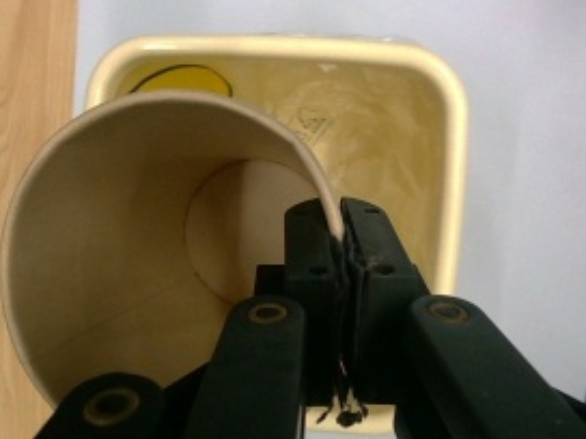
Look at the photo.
### Is the camera more than 12 cm away from the surface at 259,44?
yes

### Is the surface at 130,57 more remote from the camera than the surface at 134,343?
yes

### How far is the surface at 158,46 from where the picture was taken?
I'd say 19.5 cm.

### Which is further into the scene, the surface at 117,48 or the surface at 535,138?
The surface at 535,138 lies farther out.

### Distance from the surface at 535,138 to the surface at 259,44?
~21.4 cm

### depth of the surface at 80,310
That's 11.9 cm.

